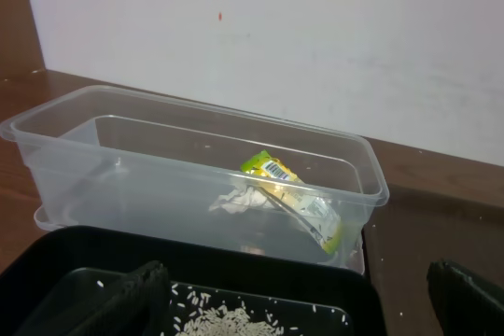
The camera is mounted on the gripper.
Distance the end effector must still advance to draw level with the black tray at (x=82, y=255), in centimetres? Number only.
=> 12.5
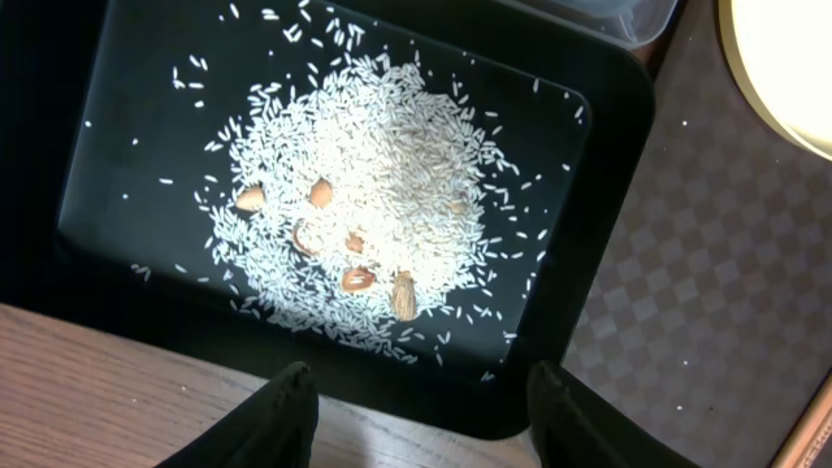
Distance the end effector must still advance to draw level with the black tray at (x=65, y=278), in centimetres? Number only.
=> 10.9
